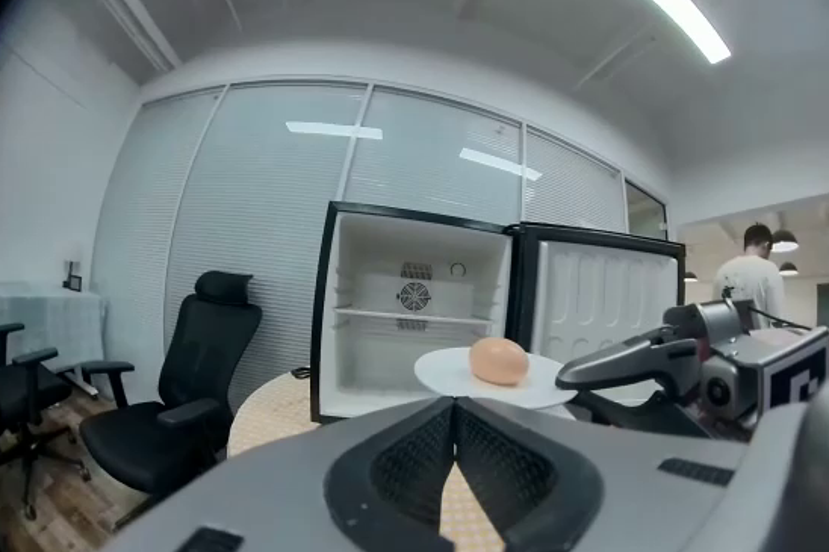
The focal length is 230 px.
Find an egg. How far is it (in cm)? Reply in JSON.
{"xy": [498, 360], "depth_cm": 17.9}
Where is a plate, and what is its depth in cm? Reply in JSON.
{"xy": [445, 374], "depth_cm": 18.2}
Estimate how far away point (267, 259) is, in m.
1.034
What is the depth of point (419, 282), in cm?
66.4
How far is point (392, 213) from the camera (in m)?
0.449
